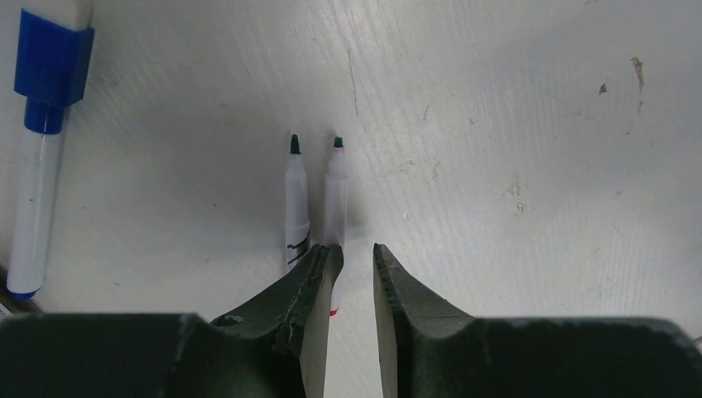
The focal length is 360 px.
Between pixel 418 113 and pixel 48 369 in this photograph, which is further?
pixel 418 113

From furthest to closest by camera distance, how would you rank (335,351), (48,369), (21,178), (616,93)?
(335,351), (616,93), (21,178), (48,369)

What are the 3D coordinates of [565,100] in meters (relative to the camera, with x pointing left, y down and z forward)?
(-0.088, -0.042, 0.149)

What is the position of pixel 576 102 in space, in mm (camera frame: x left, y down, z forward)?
(-93, -42, 150)

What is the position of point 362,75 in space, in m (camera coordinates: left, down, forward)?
(-0.002, -0.045, 0.127)

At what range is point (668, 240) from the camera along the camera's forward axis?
208 millimetres

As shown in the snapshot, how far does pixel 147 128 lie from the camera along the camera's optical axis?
0.121 m

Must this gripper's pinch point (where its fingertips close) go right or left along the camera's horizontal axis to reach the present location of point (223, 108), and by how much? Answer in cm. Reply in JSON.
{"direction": "left", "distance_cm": 4.4}

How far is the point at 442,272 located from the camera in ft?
0.600

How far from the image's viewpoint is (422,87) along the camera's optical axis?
13.4 centimetres

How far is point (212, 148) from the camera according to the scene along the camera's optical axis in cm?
12.9

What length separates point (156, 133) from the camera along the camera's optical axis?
123 millimetres

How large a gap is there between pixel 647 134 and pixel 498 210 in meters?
0.078

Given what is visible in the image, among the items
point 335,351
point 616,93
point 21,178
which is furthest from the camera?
point 335,351

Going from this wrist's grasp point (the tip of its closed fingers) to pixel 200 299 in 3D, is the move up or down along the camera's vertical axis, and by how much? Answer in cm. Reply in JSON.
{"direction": "down", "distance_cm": 2.5}

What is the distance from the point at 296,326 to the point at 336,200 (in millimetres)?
87

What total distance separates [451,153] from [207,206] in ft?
0.331

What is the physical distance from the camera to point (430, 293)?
0.090m

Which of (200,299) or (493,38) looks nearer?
(493,38)

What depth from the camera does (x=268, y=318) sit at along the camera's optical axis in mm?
70

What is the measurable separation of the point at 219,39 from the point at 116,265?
9.9cm

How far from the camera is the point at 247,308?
0.253 ft

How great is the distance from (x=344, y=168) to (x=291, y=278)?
0.188 ft

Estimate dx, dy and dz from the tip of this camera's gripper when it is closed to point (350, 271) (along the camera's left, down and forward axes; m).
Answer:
(0.001, 0.014, 0.021)

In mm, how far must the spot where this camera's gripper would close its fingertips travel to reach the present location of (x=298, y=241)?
23

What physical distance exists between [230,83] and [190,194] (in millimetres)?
45
